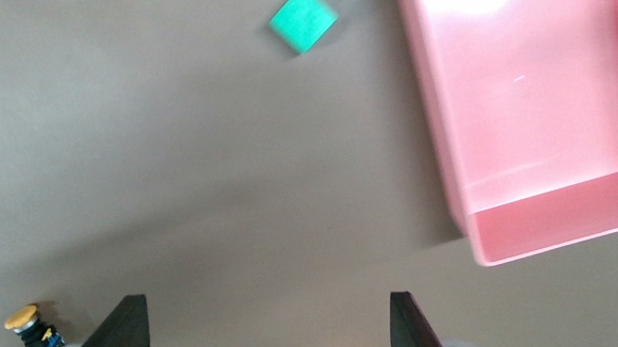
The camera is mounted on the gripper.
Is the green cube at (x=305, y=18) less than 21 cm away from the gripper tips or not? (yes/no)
no
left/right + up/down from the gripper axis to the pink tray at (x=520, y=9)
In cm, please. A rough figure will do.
To center the pink tray at (x=520, y=9) on the tool axis, the gripper moves 26 cm to the right and 18 cm up.
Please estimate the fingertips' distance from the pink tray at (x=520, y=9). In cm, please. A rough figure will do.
The gap from the gripper tips to the pink tray at (x=520, y=9) is around 45 cm.
